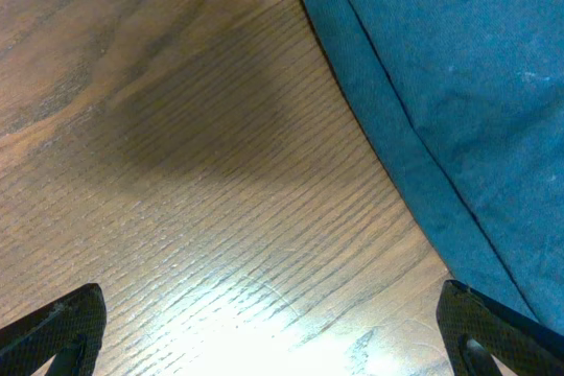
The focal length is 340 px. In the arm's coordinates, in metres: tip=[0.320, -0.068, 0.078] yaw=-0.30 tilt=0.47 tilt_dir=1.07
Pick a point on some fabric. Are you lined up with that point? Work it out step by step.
Fabric: at (472, 76)
Going straight down, the gripper lands at: (252, 257)
Gap right in the image ≈ 0.118 m
Gap up in the image ≈ 0.097 m
Image right, in the arm's axes = (cos(yaw), sin(yaw)) = (cos(-0.30), sin(-0.30)) = (0.955, -0.296)
Image up, in the arm's axes = (-sin(yaw), cos(yaw)) = (0.296, 0.955)
Move = gap right * image right + gap up * image up = 0.118 * (0.955, -0.296) + 0.097 * (0.296, 0.955) = (0.141, 0.058) m
Target = tip + move = (0.320, -0.068) + (0.141, 0.058) = (0.461, -0.010) m
Distance to move = sqrt(0.141^2 + 0.058^2) = 0.152 m
Lined up (within 0.02 m)? 0.152 >= 0.02, so no
